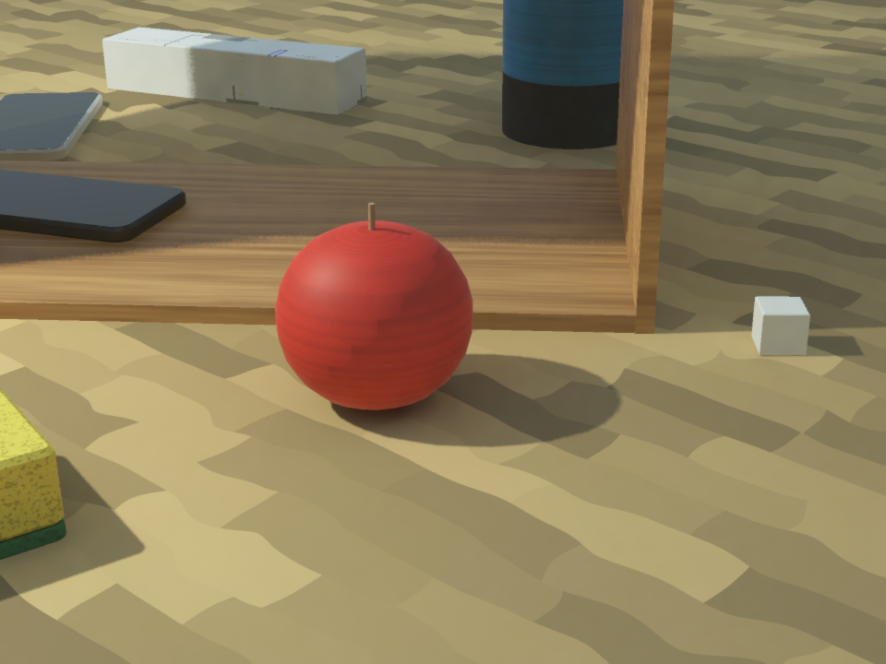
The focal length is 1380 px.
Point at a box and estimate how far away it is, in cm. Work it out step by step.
Pixel: (237, 69)
Edge pixels: (104, 58), (365, 83)
Span in the image = sqrt((365 - 104)^2 + (83 - 58)^2) = 262 px
Real span: about 19.5 cm
Depth = focal length * real span / span in the image = 1380 * 19.5 / 262 = 102.7 cm
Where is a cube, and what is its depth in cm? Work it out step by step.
Pixel: (780, 326)
Edge pixels: (780, 297), (780, 355)
Span in the image = 355 - 297 = 58 px
Real span: about 2.5 cm
Depth = focal length * real span / span in the image = 1380 * 2.5 / 58 = 59.5 cm
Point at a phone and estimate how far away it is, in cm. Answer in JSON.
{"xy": [44, 124], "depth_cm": 88.7}
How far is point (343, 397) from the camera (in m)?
0.512
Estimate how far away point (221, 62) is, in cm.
95.3
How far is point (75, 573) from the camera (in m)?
0.434
